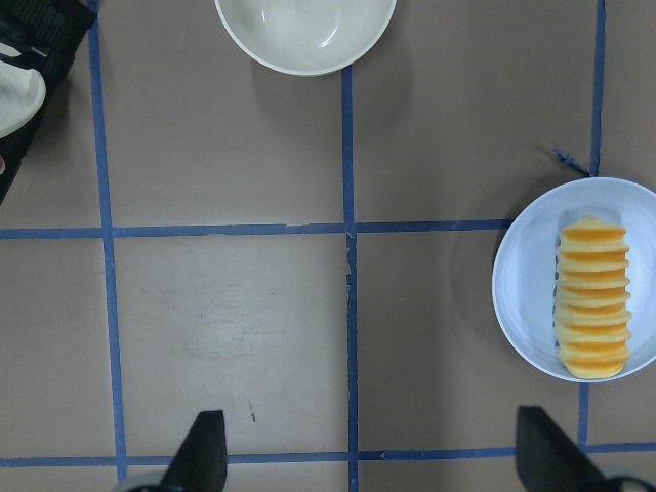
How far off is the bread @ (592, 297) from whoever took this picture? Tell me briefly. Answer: Looking through the camera, the bread @ (592, 297) is about 43.6 cm away.
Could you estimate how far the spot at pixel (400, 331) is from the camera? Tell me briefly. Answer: The camera sees the spot at pixel (400, 331) at a depth of 48.4 cm.
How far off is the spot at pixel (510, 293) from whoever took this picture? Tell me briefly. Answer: From the viewpoint of this photo, the spot at pixel (510, 293) is 47.5 cm away.
